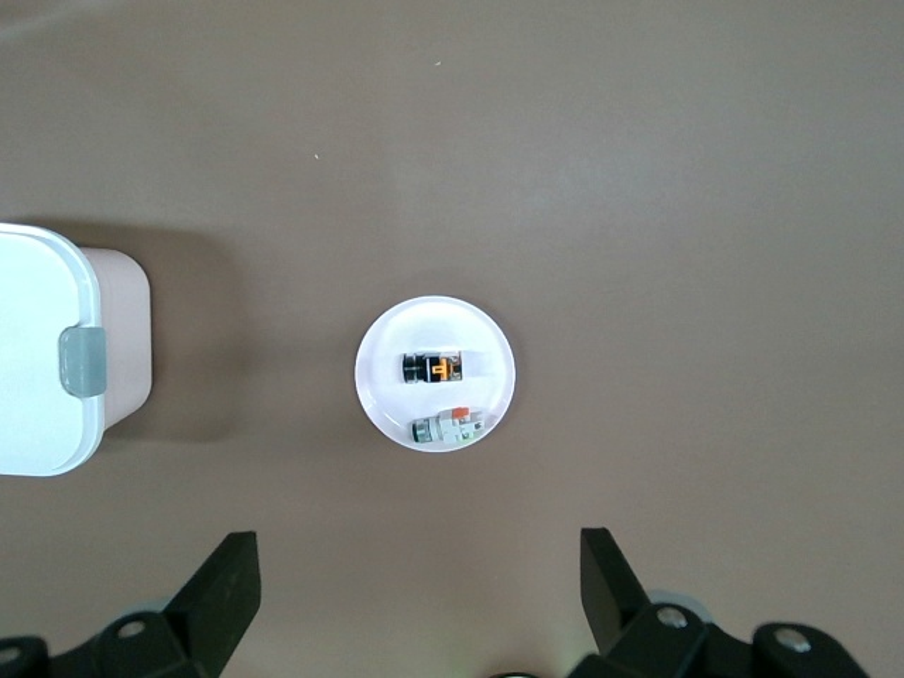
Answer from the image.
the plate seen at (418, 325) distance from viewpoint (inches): 25.0
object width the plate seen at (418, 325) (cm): 18.5
